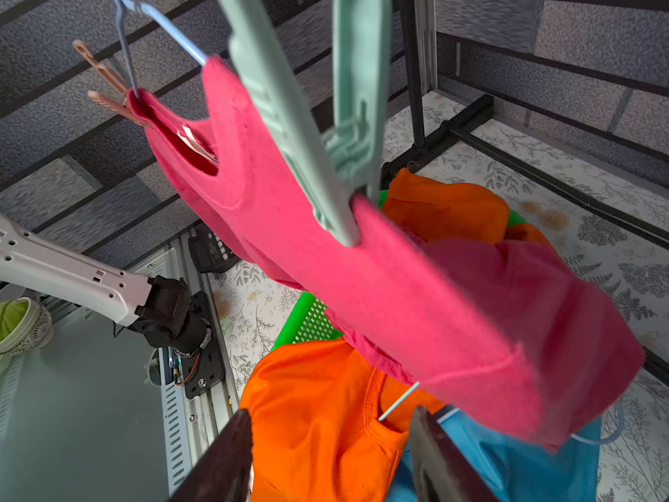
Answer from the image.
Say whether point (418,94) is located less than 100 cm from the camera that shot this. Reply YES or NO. YES
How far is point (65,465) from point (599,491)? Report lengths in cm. 75.9 cm
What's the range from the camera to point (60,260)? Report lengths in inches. 14.6 in
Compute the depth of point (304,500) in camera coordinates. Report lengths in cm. 27.8 cm
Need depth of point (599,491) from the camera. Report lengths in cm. 30.7 cm
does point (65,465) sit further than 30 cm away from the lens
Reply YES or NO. YES
